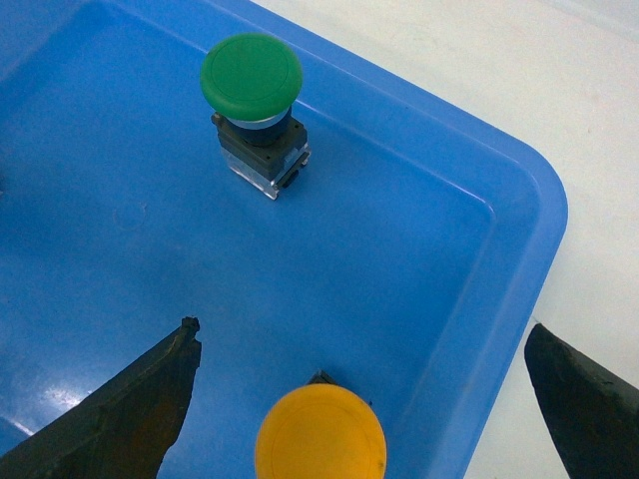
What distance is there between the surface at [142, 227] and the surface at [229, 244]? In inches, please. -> Estimated: 1.9 inches.
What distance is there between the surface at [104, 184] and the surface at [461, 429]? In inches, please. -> Estimated: 8.8 inches.
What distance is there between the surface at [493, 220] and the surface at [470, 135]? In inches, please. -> Estimated: 2.0 inches.
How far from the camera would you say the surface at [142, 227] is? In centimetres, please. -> Estimated at 21.8 centimetres.
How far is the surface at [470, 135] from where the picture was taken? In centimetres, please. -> It's roughly 21.4 centimetres from the lens.
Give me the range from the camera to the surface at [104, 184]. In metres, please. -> Approximately 0.224 metres.
